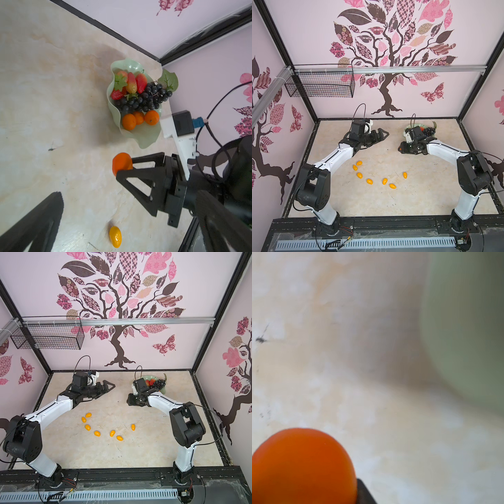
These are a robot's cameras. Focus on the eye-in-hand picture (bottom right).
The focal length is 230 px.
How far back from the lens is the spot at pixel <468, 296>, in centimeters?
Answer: 16.1 cm.
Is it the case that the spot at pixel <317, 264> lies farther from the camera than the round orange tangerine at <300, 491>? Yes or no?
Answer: Yes.
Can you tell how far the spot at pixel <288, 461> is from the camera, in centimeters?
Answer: 7.7 cm.
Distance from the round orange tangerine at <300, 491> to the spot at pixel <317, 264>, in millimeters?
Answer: 150 mm.
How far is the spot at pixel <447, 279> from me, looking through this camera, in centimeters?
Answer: 16.2 cm.
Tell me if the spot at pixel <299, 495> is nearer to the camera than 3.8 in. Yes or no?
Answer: Yes.
